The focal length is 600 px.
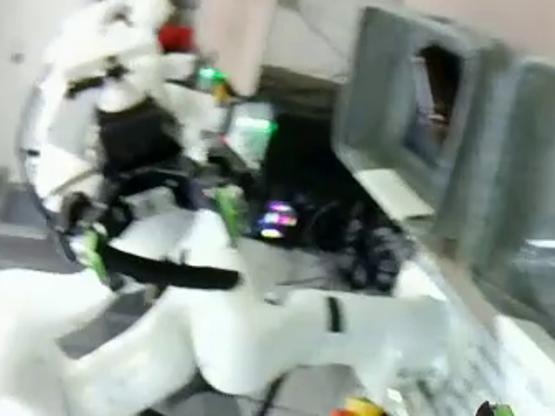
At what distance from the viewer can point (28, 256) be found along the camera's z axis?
4.464 metres

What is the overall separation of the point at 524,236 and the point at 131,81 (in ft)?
1.235

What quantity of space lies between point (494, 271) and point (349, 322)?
36.2 centimetres

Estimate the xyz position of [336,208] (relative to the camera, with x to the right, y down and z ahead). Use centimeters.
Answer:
(23.9, 0.1, 245.6)

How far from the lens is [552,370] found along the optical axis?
0.419 metres

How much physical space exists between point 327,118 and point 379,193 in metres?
1.234

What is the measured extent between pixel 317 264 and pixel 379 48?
213.5 centimetres

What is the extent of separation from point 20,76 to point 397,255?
4176 mm

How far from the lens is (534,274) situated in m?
0.533

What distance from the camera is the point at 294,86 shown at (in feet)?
6.564

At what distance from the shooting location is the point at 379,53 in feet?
2.655

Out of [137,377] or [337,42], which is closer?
[137,377]

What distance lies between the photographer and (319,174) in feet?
7.066

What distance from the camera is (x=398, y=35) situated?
789mm

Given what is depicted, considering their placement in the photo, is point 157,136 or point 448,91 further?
point 448,91

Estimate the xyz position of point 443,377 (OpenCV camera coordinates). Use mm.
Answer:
(254, 254, 868)

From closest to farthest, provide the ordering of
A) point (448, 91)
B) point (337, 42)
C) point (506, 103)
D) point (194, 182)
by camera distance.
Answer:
point (194, 182), point (506, 103), point (448, 91), point (337, 42)

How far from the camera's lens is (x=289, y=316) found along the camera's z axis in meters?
0.819

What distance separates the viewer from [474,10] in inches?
28.92

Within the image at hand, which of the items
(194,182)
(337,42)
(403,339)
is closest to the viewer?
(194,182)

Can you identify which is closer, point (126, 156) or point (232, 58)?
point (126, 156)

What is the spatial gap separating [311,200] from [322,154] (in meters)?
0.341

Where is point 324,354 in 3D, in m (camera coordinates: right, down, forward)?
(0.068, 0.211, 0.854)
